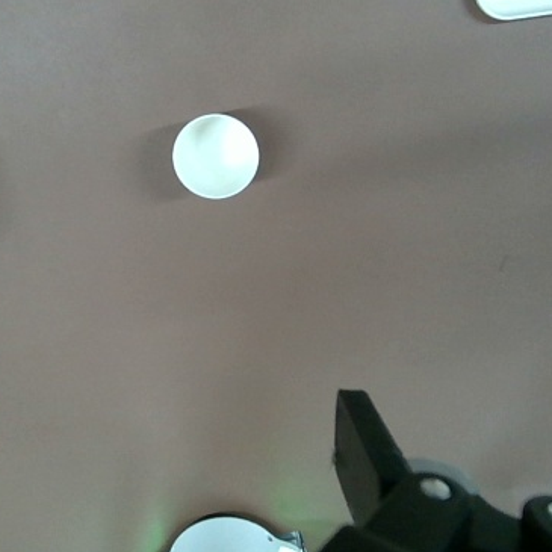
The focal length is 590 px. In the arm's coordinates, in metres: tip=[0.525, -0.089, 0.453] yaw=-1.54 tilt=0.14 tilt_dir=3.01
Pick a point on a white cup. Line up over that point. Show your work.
White cup: at (217, 148)
Going straight down, the gripper lands at: (198, 168)
Gap right in the picture ~ 0.018 m
Gap up in the picture ~ 0.016 m
Picture right, in the arm's axes = (cos(yaw), sin(yaw)) = (cos(-1.54), sin(-1.54)) = (0.031, -1.000)
Picture up, in the arm's axes = (-sin(yaw), cos(yaw)) = (1.000, 0.031)
Move = gap right * picture right + gap up * picture up = 0.018 * (0.031, -1.000) + 0.016 * (1.000, 0.031) = (0.017, -0.018) m
Goal = tip + move = (0.525, -0.089) + (0.017, -0.018) = (0.542, -0.107) m
Distance to move = sqrt(0.017**2 + (-0.018)**2) = 0.025 m
Lined up to begin with (within 0.02 m)? 0.025 >= 0.02, so no
